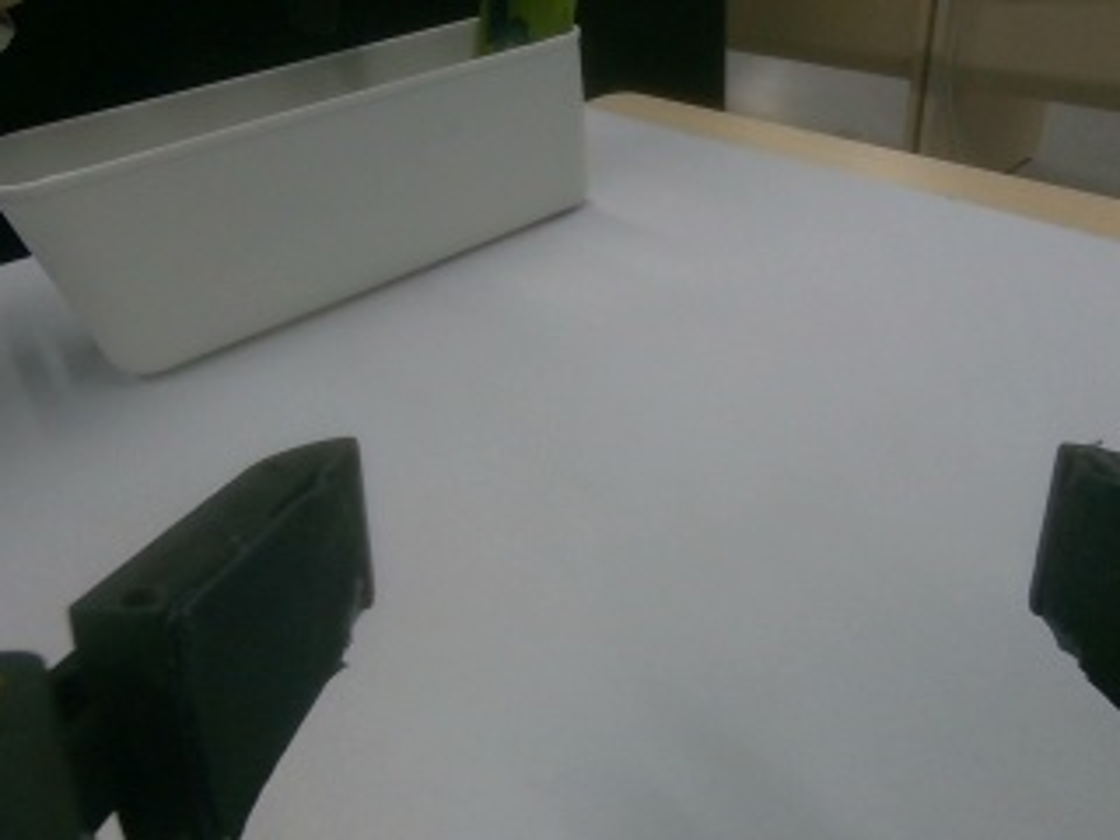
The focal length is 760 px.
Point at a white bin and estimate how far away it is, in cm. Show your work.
Location: (218, 204)
Edge pixels: (44, 262), (581, 128)
Size in the image = sqrt((581 - 44)**2 + (262 - 128)**2) = 553 px
Actual size ~ 25.6 cm
Depth = focal length * actual size / size in the image = 760 * 25.6 / 553 = 35.2 cm
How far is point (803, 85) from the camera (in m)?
2.39
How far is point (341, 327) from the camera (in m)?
0.37
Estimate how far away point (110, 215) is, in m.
0.30
